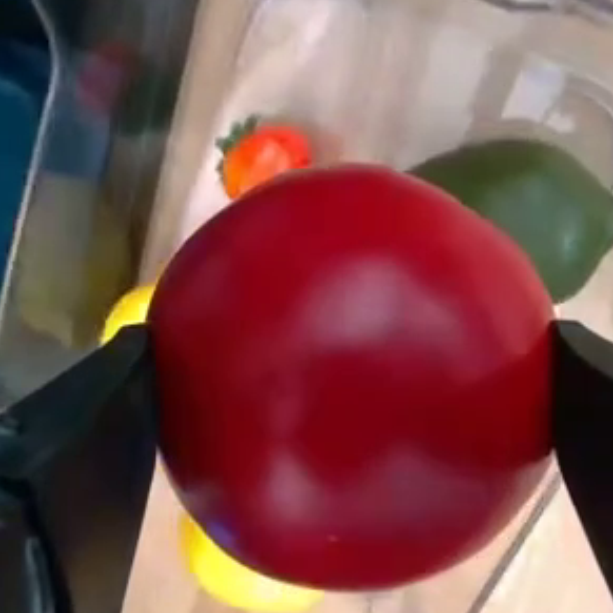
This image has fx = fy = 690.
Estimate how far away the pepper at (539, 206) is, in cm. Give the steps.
Real span ~ 4.9 cm
Edge pixels: (471, 145), (600, 261)
Span in pixels = sqrt((600 - 471)**2 + (261 - 145)**2) = 173 px
Distance = focal length * real span / span in pixels = 690 * 4.9 / 173 = 19.5 cm
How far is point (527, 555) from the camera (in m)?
0.252
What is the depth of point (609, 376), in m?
0.085
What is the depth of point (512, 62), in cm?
22.1
